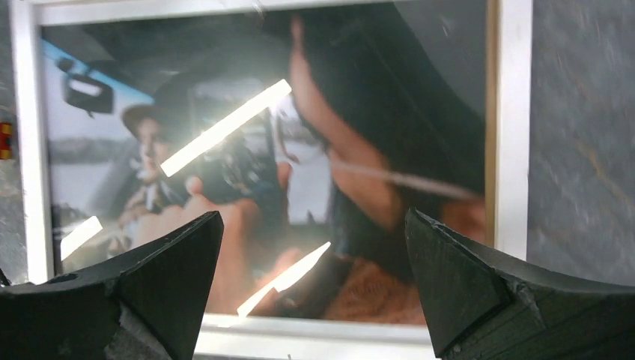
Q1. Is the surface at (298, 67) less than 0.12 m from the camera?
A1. No.

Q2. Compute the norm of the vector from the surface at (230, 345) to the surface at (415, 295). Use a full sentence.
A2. The distance from the surface at (230, 345) to the surface at (415, 295) is 0.170 m.

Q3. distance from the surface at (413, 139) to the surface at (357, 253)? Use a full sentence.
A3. Taking depth into account, the surface at (413, 139) and the surface at (357, 253) are 0.104 m apart.

